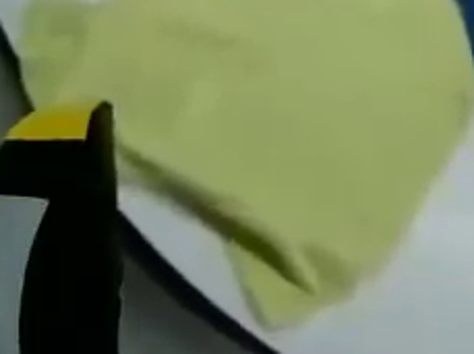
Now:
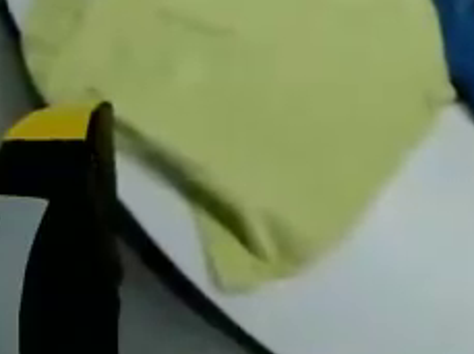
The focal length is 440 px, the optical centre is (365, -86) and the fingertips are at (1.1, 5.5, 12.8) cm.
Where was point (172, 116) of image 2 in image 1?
[191, 144]
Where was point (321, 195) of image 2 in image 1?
[357, 215]
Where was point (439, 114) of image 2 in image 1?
[472, 116]
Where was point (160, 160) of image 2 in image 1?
[184, 194]
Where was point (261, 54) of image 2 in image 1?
[280, 66]
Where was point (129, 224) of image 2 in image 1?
[155, 261]
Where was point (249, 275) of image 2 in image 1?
[294, 308]
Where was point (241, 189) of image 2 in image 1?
[275, 221]
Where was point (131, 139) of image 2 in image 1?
[149, 174]
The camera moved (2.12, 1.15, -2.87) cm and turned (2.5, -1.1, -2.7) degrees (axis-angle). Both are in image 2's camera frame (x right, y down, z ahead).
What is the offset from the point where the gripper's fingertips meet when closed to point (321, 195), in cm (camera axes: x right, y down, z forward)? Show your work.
Match in image 1: (357, 215)
Lens distortion: too large to triangulate
Estimated depth ≈ 25.2 cm
Right of the camera ≈ -2.9 cm
Down from the camera ≈ 19.0 cm
Offset = (right, down, depth) − fingertips = (-2.9, 19.0, 25.2) − (1.1, 5.5, 12.8) = (-4.0, 13.5, 12.4) cm
If I closed now, would that point be between the fingertips? no
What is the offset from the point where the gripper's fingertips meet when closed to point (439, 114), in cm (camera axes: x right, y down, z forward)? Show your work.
Match in image 1: (472, 116)
Lens distortion: too large to triangulate
Estimated depth ≈ 33.6 cm
Right of the camera ≈ 6.2 cm
Down from the camera ≈ 16.7 cm
Offset = (right, down, depth) − fingertips = (6.2, 16.7, 33.6) − (1.1, 5.5, 12.8) = (5.1, 11.2, 20.8) cm
If I closed now, would that point be between the fingertips? no
